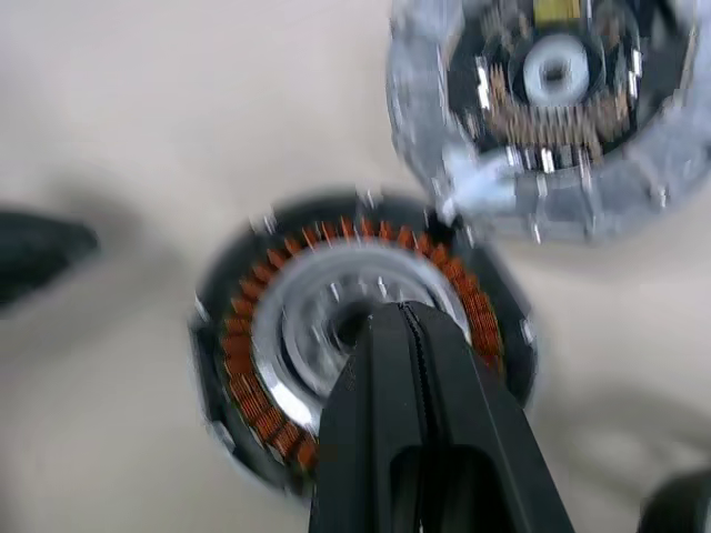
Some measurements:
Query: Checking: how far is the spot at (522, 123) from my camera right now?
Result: Around 12.3 centimetres
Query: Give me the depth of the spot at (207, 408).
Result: Around 10.6 centimetres
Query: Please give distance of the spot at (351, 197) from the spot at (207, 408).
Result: Around 7.5 centimetres
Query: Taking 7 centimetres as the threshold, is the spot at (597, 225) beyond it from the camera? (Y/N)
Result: Y
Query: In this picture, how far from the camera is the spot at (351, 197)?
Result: Around 14.1 centimetres
